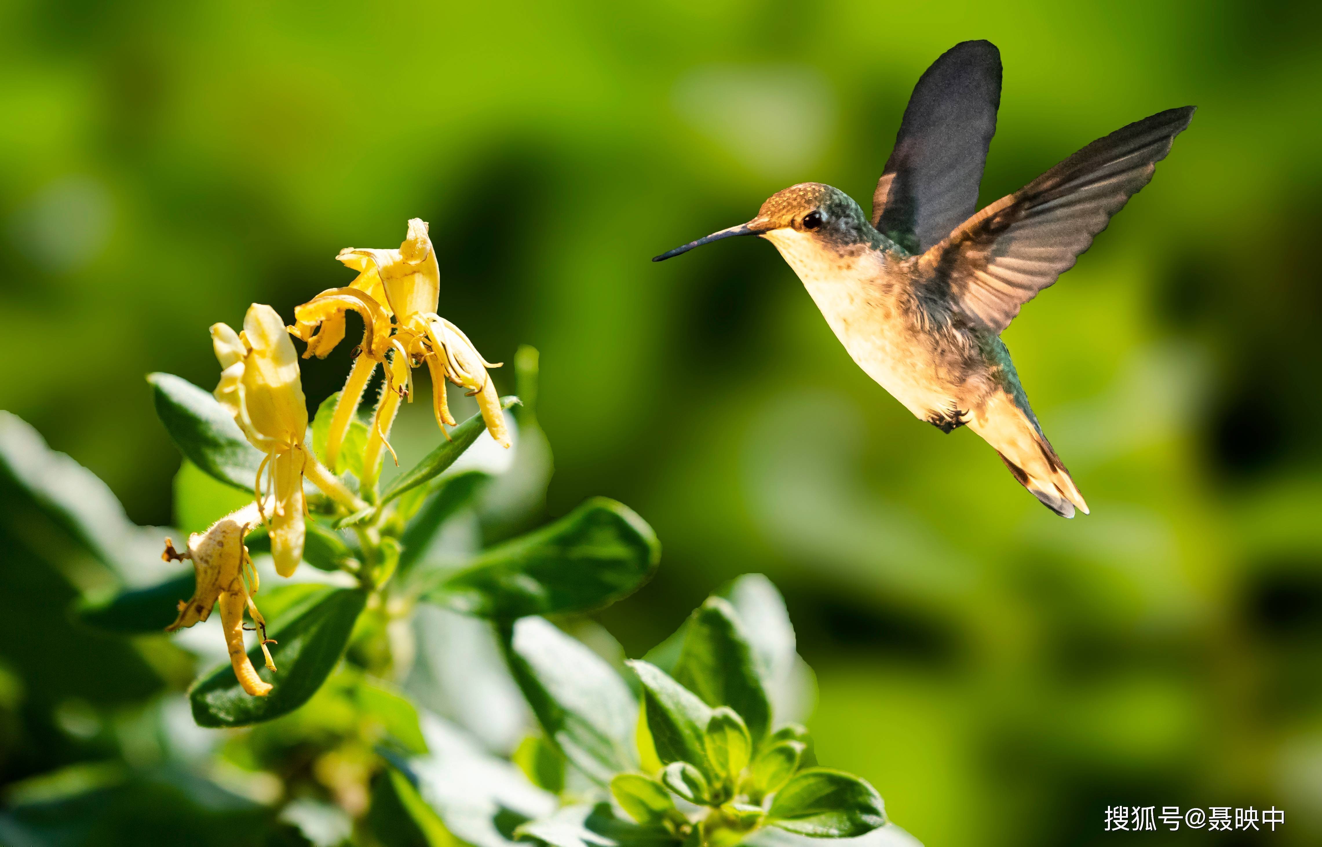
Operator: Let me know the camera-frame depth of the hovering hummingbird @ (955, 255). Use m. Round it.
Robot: 0.24 m
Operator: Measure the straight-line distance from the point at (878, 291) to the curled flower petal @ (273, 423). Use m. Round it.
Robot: 0.10 m
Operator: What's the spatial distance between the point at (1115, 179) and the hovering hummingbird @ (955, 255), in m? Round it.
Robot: 0.03 m
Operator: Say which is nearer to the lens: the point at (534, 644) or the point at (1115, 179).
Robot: The point at (1115, 179)
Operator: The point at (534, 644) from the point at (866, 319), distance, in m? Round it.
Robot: 0.12 m
